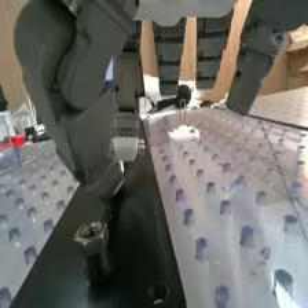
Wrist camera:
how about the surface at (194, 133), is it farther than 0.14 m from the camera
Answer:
Yes.
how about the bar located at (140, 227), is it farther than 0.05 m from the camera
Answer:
Yes.
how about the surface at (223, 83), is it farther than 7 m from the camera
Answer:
No.
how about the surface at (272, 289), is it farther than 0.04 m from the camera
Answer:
Yes.
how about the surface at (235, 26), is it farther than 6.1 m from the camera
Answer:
No.
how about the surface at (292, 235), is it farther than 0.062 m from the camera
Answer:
Yes.
